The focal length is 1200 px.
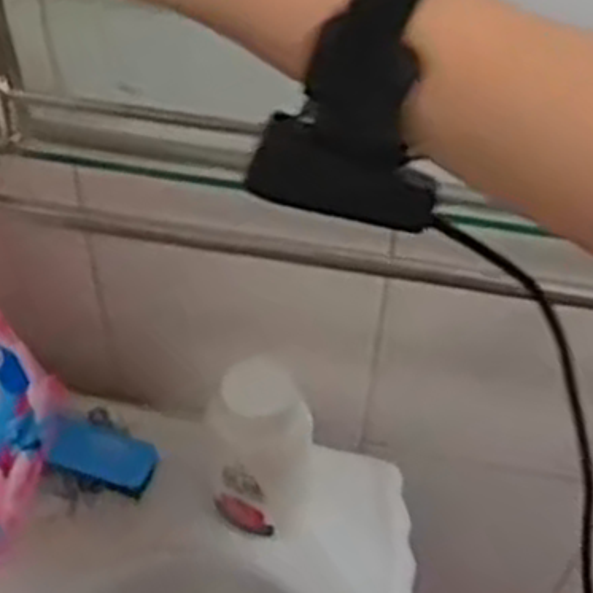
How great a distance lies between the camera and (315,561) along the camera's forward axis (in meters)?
0.83

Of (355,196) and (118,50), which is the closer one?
(355,196)

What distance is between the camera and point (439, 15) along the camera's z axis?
38.8 cm

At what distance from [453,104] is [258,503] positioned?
1.475 ft

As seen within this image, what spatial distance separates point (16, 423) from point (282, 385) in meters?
0.22

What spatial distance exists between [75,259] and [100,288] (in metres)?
0.03

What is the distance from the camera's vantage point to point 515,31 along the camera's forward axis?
0.37m

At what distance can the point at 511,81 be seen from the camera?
375mm

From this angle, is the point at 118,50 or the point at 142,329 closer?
the point at 118,50

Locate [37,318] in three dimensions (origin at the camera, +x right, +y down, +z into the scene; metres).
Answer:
(-0.191, 0.016, 0.873)

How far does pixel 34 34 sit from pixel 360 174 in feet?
0.95

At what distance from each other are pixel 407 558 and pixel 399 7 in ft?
1.75

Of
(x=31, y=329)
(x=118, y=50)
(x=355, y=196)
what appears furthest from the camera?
(x=31, y=329)

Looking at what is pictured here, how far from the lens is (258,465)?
0.76 meters

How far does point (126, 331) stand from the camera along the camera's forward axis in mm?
889

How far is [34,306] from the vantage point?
866mm

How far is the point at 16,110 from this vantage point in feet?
1.72

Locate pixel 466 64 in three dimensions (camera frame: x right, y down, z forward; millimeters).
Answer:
(52, -71, 383)

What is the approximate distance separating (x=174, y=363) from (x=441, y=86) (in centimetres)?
55.5

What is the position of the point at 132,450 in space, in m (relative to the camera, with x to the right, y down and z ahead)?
(-0.116, 0.110, 0.840)

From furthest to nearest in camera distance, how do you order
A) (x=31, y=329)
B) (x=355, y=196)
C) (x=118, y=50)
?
1. (x=31, y=329)
2. (x=118, y=50)
3. (x=355, y=196)

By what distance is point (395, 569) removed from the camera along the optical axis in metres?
0.84
